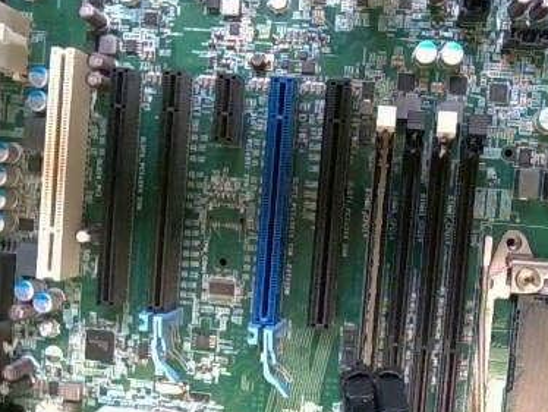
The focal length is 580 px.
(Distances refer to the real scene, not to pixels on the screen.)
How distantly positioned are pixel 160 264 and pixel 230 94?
2.69 inches

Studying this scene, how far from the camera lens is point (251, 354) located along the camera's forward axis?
0.221 metres

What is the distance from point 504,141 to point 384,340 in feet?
0.279

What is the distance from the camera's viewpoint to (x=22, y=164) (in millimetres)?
237

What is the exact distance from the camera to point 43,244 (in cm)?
22.0

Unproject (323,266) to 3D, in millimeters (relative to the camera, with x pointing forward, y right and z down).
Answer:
(210, 18, 22)

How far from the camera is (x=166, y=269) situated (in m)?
0.220

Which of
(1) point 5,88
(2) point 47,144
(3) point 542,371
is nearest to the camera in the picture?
(3) point 542,371

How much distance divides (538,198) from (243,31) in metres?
0.125

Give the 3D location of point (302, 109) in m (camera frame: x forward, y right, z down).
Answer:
(0.217, 0.011, -0.036)

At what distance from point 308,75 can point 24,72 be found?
4.39 inches

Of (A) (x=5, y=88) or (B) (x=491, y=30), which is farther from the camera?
(A) (x=5, y=88)

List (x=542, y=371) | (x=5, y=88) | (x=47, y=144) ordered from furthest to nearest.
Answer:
(x=5, y=88), (x=47, y=144), (x=542, y=371)

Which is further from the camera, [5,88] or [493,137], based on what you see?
[5,88]

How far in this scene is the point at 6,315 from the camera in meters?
0.233

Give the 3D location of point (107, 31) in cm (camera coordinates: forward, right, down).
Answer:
(23.1, -6.4, -6.7)

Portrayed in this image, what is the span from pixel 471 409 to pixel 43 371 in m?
0.168

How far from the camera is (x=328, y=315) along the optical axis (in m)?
0.209

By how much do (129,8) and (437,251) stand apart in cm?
14.9

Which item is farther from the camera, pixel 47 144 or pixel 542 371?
pixel 47 144

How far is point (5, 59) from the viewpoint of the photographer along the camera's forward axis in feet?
0.733

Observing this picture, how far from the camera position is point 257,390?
22.0 cm

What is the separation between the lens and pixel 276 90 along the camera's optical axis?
21.0 centimetres
